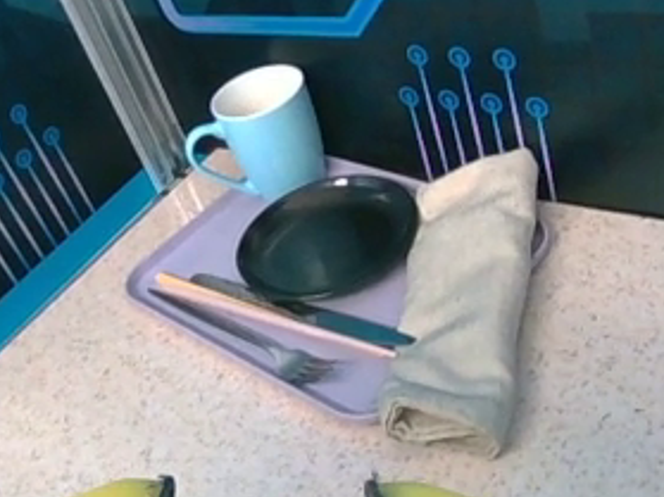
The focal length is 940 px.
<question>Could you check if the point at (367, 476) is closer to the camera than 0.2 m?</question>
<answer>No.</answer>
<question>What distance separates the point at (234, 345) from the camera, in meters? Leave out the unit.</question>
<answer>0.706</answer>
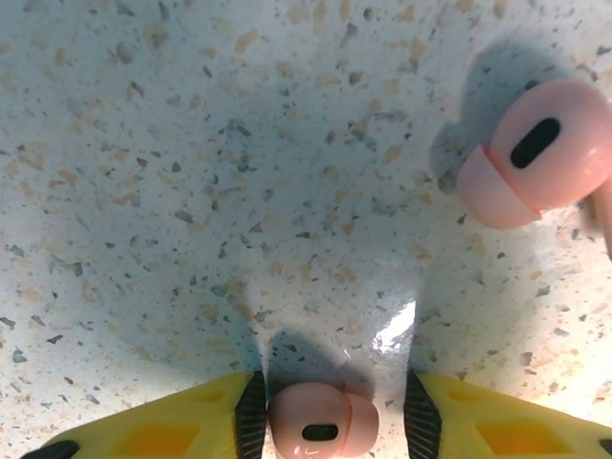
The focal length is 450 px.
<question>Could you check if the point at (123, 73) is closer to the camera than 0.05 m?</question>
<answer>No.</answer>
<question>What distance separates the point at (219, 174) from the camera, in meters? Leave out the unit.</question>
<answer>0.074</answer>
